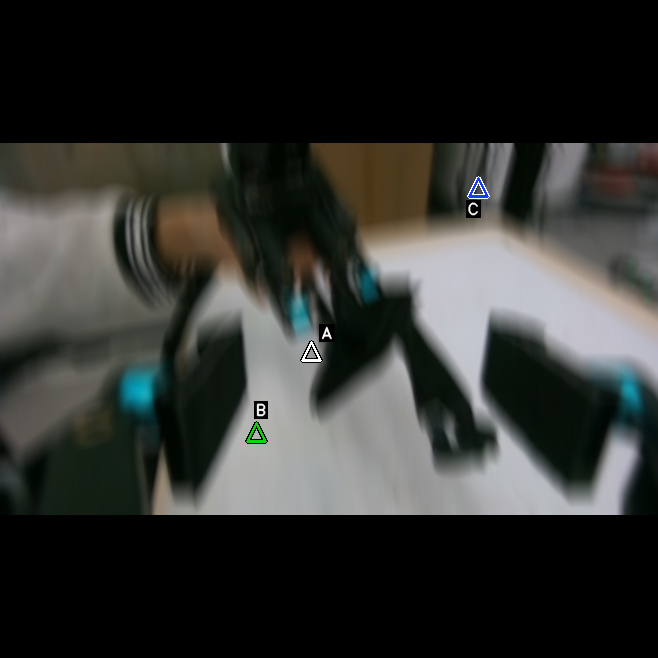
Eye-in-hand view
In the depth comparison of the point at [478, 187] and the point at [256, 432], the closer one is the point at [256, 432].
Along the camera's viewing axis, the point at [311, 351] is 15.0 inches out.
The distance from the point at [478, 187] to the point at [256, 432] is 48.5 inches.
